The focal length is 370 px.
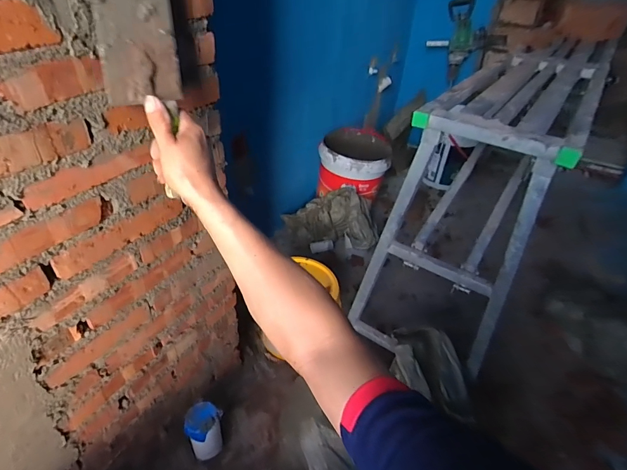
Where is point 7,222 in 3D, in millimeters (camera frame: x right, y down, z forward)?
(-362, -15, 408)

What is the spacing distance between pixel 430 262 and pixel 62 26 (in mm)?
824

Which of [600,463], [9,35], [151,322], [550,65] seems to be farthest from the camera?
[550,65]

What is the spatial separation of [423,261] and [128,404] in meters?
0.727

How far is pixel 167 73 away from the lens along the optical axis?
0.479 m

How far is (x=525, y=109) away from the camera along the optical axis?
0.798m

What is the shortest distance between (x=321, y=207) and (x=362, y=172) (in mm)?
234

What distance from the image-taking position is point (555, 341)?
4.331 feet

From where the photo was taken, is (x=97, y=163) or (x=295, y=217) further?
(x=295, y=217)

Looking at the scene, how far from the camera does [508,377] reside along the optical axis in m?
1.159

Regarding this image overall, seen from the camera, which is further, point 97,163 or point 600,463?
point 600,463

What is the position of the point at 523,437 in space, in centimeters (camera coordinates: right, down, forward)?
(57.1, 55.6, 106.4)

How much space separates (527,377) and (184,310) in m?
1.028

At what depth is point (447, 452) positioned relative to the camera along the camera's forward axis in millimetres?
860

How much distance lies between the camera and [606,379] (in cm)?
121.3

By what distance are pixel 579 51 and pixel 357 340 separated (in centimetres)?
141.7

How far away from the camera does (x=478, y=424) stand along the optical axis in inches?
33.45

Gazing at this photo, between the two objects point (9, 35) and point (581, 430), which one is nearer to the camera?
point (9, 35)

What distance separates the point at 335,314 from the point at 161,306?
431 millimetres

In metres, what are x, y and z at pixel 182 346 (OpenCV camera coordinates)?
(-0.300, 0.254, 0.815)

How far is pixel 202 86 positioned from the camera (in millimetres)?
590

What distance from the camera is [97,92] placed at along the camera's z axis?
44.9 centimetres

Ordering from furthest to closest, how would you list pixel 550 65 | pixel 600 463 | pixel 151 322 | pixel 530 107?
pixel 550 65, pixel 600 463, pixel 530 107, pixel 151 322
